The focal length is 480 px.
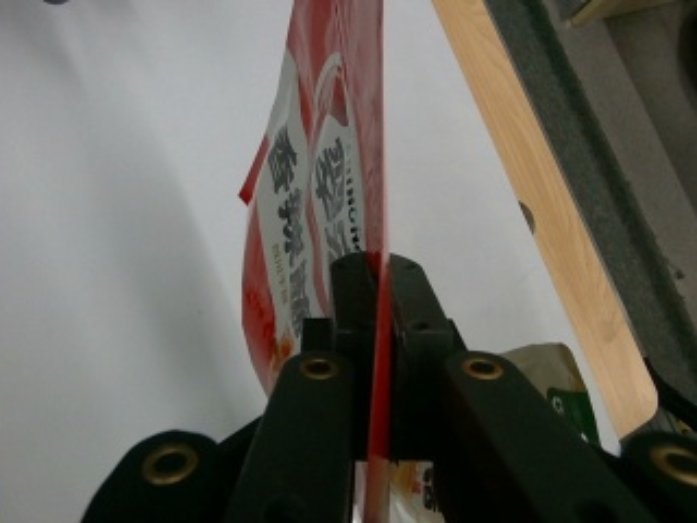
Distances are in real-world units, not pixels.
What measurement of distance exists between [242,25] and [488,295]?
0.339 meters

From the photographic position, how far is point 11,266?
32.6cm

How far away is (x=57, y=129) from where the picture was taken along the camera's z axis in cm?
35.6

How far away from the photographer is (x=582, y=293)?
0.515m

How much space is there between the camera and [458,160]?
47.2 centimetres

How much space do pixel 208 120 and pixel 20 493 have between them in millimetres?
305

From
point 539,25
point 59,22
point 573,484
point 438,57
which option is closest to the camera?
point 573,484

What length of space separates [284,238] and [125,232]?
22.9 centimetres

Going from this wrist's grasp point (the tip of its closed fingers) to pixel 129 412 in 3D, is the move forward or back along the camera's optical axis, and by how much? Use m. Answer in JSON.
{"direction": "forward", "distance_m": 0.221}

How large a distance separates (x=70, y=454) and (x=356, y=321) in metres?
0.327

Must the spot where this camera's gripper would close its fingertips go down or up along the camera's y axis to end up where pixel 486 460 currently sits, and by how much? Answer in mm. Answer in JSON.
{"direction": "down", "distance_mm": 18}

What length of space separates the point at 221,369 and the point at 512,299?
0.278 meters

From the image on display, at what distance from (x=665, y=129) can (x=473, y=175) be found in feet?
4.505

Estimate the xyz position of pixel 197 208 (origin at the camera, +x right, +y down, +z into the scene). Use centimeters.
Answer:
(-12.3, -4.3, 37.9)

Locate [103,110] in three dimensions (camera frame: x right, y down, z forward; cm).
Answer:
(-19.7, -12.2, 37.0)

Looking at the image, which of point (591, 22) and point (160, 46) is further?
point (591, 22)

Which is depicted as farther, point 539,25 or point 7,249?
point 539,25

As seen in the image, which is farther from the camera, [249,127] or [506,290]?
[506,290]

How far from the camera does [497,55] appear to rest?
542 mm

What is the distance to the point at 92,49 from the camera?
0.377 m

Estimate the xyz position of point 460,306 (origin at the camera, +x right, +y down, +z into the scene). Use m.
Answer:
(0.103, 0.041, 0.440)

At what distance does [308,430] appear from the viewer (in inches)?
2.33

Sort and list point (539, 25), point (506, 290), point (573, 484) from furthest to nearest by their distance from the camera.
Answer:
point (539, 25)
point (506, 290)
point (573, 484)

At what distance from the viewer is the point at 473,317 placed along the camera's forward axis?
443 millimetres

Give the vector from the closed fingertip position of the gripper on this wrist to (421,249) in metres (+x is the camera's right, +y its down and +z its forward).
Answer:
(0.062, -0.017, 0.327)

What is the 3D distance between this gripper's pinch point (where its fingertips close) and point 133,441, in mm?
296

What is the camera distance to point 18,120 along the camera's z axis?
1.141 feet
